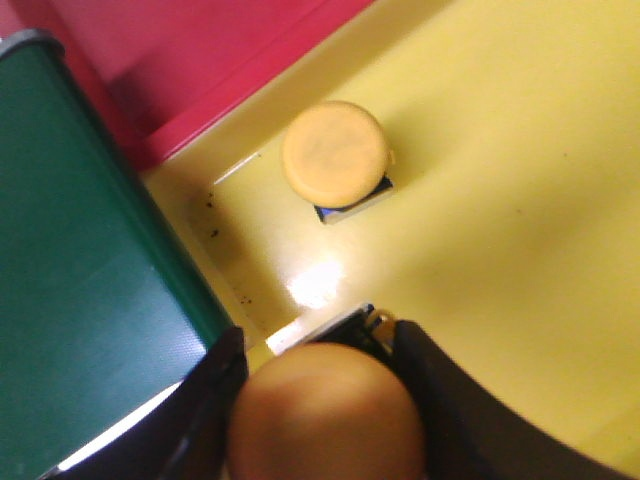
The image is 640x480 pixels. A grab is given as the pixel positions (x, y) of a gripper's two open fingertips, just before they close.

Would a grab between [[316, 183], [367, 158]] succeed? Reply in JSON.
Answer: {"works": false, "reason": "too_narrow"}

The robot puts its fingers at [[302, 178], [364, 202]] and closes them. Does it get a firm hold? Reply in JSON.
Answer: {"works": false, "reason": "too_narrow"}

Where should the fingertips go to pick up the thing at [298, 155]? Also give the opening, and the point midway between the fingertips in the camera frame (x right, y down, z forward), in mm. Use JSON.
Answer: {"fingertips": [[275, 205], [410, 136]], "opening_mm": 60, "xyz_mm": [8, -23, 195]}

